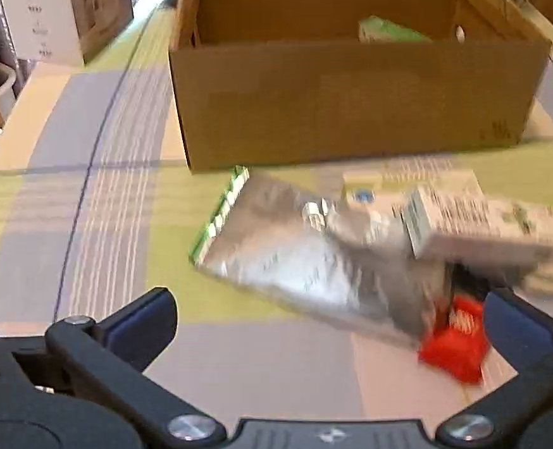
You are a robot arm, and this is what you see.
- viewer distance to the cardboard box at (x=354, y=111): 39.0 centimeters
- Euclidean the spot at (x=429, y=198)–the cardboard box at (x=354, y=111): 12.9 centimeters
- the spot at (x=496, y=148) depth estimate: 44.9 centimeters
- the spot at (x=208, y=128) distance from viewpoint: 39.2 centimeters
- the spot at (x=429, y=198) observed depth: 29.5 centimeters
